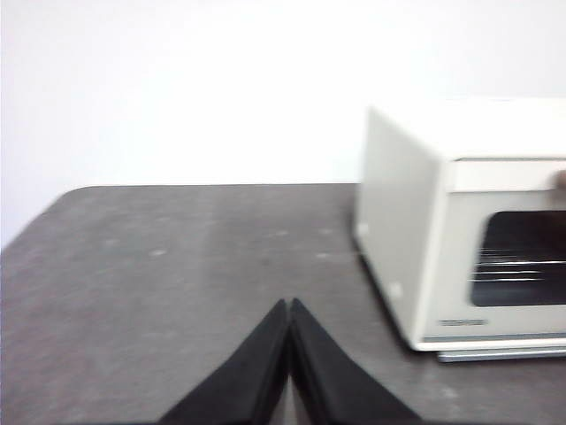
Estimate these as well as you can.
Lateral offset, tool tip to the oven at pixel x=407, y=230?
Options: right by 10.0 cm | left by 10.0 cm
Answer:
right by 10.0 cm
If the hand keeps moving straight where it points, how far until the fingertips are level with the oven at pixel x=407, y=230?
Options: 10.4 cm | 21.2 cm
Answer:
21.2 cm
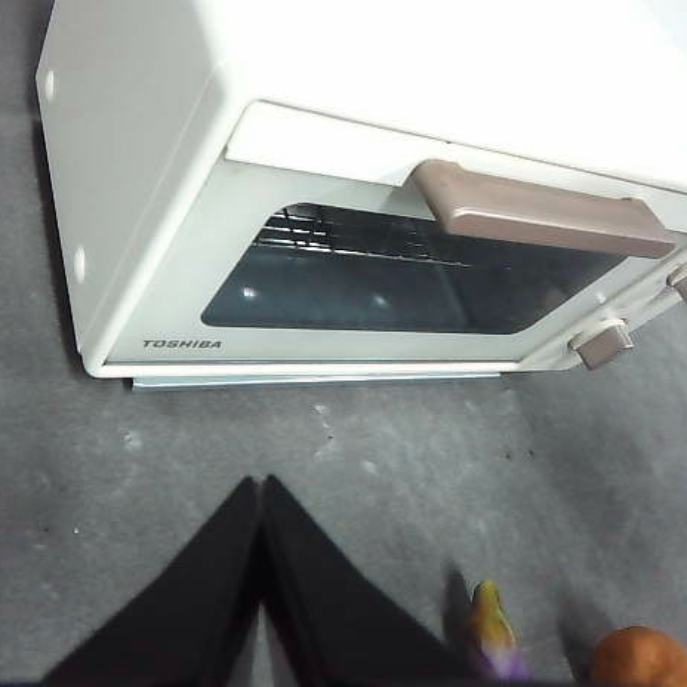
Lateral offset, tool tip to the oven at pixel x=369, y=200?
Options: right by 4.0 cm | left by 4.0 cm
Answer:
right by 4.0 cm
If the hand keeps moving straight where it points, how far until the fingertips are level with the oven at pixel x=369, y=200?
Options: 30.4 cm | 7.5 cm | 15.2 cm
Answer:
15.2 cm
